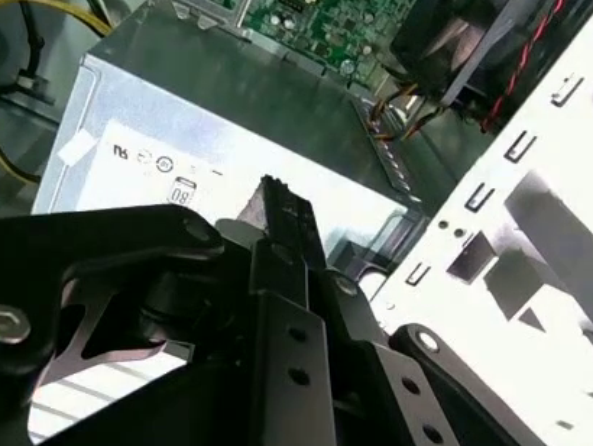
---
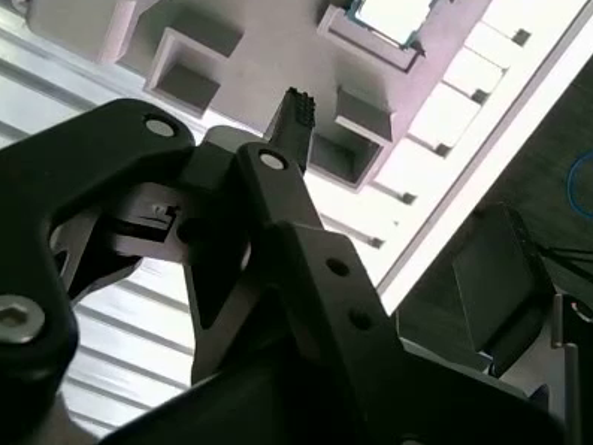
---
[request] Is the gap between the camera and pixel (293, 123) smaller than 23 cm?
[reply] yes
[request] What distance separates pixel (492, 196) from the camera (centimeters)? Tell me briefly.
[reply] Pixel (492, 196) has a depth from the camera of 132.9 cm.
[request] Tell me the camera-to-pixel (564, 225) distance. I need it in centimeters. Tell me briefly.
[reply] Pixel (564, 225) is at a depth of 135.3 cm.
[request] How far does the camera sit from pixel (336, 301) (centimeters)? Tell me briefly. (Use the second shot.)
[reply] In camera coordinates, pixel (336, 301) has a depth of 8.3 cm.
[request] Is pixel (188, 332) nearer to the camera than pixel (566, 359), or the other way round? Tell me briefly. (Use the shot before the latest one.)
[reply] The nearer to the camera, of pixel (566, 359) and pixel (188, 332), is pixel (188, 332).
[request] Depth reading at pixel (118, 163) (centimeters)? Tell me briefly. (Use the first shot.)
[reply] Pixel (118, 163) sits 21.3 cm from the camera.
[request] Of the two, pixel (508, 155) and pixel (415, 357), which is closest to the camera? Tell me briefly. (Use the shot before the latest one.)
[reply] Between pixel (508, 155) and pixel (415, 357), the lens is nearest to pixel (415, 357).
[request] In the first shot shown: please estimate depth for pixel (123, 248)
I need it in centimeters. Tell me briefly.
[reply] The distance between the lens and pixel (123, 248) is 9.9 cm.
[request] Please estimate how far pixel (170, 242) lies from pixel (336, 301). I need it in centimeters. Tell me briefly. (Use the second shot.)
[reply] The 3D distance between pixel (170, 242) and pixel (336, 301) comes to 4.2 cm.
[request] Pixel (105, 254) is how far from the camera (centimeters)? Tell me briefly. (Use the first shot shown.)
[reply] Pixel (105, 254) appears at a camera distance of 9.5 cm.
